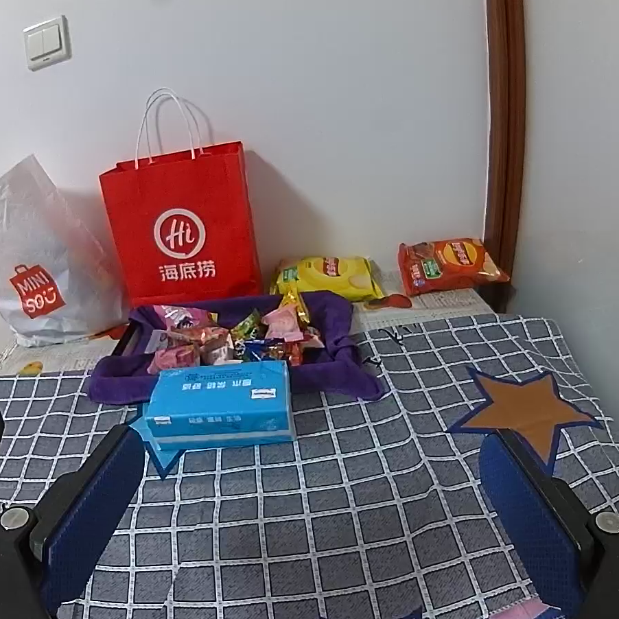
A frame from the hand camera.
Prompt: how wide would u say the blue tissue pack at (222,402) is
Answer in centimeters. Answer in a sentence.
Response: The width across the blue tissue pack at (222,402) works out to 9.1 centimeters.

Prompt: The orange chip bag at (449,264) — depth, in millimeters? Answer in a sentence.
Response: In camera coordinates, the orange chip bag at (449,264) has a depth of 738 millimeters.

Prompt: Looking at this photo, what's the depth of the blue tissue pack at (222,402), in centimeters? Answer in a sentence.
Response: The camera is separated from the blue tissue pack at (222,402) by 43.0 centimeters.

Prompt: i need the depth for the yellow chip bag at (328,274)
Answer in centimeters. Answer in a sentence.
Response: The yellow chip bag at (328,274) appears at a camera distance of 72.9 centimeters.

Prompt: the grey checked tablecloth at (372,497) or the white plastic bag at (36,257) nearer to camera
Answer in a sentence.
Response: Out of the grey checked tablecloth at (372,497) and the white plastic bag at (36,257), closest to the camera is the grey checked tablecloth.

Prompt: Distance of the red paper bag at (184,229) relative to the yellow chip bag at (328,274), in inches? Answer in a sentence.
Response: The distance separating the yellow chip bag at (328,274) and the red paper bag at (184,229) is roughly 10.0 inches.

